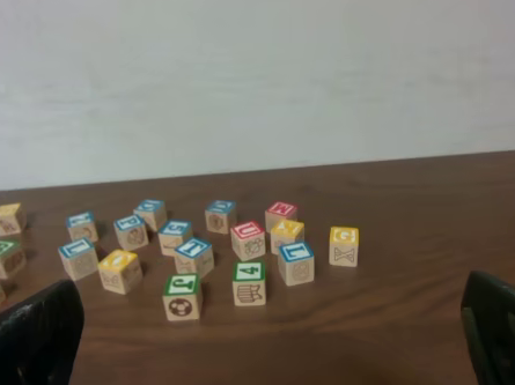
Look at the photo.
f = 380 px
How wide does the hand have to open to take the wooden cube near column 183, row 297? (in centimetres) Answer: Approximately 3.4cm.
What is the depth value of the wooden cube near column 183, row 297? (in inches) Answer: Approximately 13.3in.
